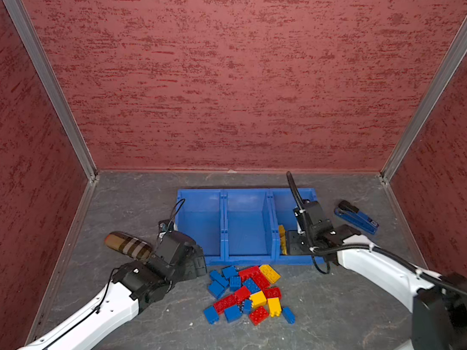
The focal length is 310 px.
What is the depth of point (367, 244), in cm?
59.1
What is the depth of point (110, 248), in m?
1.01
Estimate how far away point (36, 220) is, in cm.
92.2
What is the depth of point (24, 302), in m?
0.87
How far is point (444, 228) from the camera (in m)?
0.95
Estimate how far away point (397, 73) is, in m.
0.95
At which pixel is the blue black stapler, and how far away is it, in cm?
(348, 211), 107.6 cm
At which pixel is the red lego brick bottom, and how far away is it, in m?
(257, 316), 0.864 m
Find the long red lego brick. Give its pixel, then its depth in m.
(244, 293), 0.889 m
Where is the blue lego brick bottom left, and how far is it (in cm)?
(210, 313), 88.2 cm
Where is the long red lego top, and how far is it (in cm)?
(255, 273), 94.0 cm
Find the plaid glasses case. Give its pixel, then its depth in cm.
(123, 243), 99.0 cm
